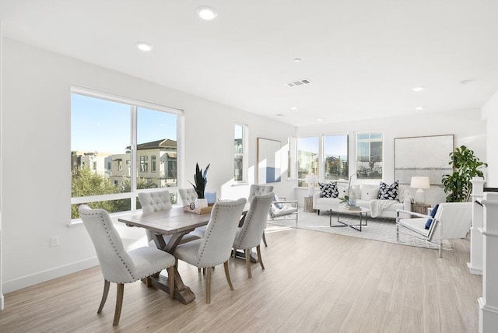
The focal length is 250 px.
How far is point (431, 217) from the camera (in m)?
3.90
